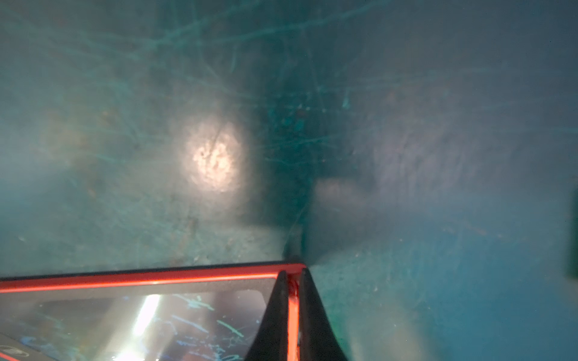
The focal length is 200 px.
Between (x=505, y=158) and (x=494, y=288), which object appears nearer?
(x=505, y=158)

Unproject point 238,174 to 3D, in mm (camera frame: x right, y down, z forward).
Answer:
(-18, 2, 72)

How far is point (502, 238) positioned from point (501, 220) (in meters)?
0.012

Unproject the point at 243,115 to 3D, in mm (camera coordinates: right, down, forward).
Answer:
(-14, -15, 61)

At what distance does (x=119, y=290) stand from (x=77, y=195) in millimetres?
53

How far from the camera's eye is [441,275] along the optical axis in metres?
0.107

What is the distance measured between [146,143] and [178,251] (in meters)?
0.053

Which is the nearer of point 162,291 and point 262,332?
point 262,332

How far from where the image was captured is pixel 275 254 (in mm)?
96

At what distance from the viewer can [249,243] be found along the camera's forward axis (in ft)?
0.301

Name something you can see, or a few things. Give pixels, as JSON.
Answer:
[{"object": "thin red stylus", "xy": [293, 313]}]

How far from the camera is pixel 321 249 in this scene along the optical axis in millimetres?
94

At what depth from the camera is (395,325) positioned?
0.449 feet

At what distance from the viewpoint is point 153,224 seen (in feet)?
0.279

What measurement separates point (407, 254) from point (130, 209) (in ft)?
0.404

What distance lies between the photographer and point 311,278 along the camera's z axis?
0.087 meters

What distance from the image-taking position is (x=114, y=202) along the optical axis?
0.078 m

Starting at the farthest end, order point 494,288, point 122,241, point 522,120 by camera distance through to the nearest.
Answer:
point 494,288 → point 122,241 → point 522,120
